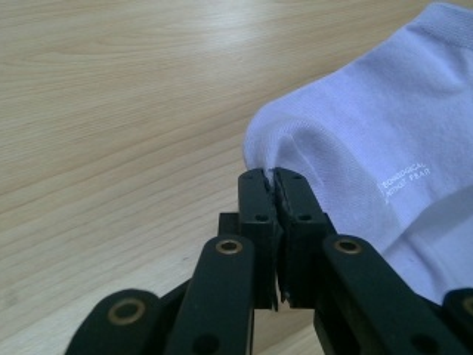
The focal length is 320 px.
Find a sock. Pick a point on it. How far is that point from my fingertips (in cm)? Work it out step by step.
Where the fingertips would meet: pixel (264, 199), depth ≈ 11.4 cm
Sock: pixel (420, 122), depth ≈ 16.0 cm
Ahead = object depth - fingertip depth = 16.0 - 11.4 = 4.6 cm
Right of the fingertips ≈ 8.2 cm
Down from the fingertips ≈ -3.5 cm
Straight-line distance = sqrt(ahead^2 + right^2 + down^2) = sqrt(4.6^2 + 8.2^2 + (-3.5)^2) = 10.0 cm
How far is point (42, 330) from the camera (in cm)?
15.3
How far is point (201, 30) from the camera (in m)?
0.27
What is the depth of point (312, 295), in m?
0.08
